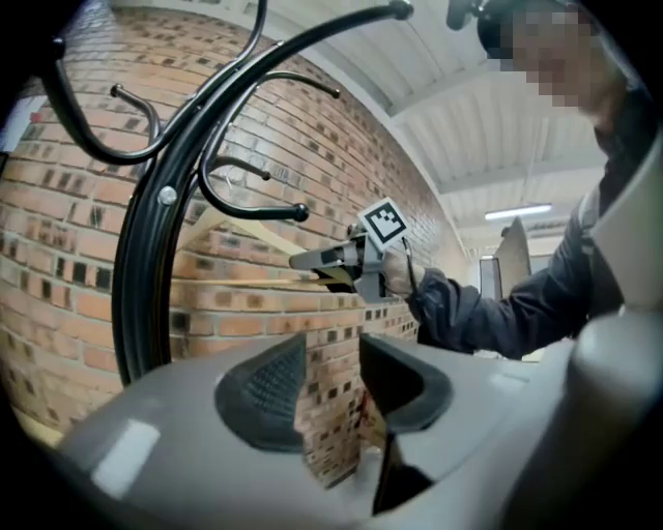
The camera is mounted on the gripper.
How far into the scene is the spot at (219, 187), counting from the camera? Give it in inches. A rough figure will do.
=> 12 in
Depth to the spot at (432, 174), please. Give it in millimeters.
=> 1925 mm
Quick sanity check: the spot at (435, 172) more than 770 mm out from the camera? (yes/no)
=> Yes
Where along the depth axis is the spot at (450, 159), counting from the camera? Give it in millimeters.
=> 1571 mm
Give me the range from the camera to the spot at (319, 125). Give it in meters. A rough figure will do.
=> 0.52 m
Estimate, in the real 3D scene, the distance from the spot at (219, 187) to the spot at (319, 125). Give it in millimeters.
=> 487 mm
